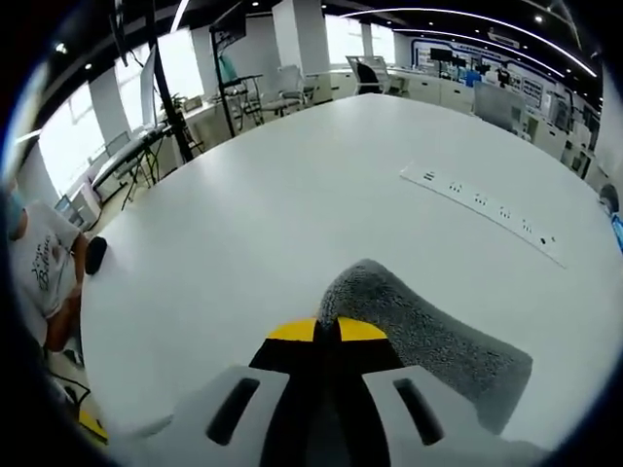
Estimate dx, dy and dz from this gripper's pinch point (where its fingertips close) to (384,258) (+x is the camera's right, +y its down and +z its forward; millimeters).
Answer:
(47, -28, 52)

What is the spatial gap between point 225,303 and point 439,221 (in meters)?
0.23

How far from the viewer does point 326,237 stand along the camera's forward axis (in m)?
0.20

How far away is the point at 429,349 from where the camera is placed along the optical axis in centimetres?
11.1

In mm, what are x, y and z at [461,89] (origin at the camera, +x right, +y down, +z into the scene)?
(1516, -1486, 1439)

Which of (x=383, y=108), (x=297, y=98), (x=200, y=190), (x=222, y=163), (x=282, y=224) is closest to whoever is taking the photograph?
(x=282, y=224)

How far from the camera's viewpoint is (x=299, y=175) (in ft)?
0.97

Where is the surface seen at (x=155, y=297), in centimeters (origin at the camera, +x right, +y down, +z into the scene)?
(-19.1, 8.0, 16.9)

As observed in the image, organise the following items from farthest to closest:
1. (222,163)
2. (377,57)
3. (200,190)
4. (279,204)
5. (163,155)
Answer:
(377,57) → (163,155) → (222,163) → (200,190) → (279,204)

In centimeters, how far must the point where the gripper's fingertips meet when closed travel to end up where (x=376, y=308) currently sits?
3.2

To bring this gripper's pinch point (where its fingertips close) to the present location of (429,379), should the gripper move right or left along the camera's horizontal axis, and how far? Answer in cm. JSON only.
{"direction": "right", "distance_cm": 2.5}

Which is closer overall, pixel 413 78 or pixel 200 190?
pixel 200 190

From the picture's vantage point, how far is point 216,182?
0.32 metres

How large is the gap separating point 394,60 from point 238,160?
642.3 centimetres

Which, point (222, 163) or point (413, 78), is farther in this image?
point (413, 78)

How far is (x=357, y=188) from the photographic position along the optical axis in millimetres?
258

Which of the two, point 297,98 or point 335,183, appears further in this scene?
point 297,98

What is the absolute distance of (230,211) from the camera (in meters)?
0.26

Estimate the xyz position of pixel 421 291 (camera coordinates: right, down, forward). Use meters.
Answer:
(0.083, 0.053, 0.150)

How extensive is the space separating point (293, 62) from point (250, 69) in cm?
88.2

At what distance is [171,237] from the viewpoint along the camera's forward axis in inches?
9.29

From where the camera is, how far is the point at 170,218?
270 millimetres

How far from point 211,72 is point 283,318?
179.39 inches

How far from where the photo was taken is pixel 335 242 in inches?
7.83

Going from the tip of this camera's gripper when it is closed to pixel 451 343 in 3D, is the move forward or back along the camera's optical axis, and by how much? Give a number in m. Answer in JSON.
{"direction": "back", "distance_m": 0.020}

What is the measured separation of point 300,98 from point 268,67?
1.85m

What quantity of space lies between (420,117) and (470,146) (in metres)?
0.20
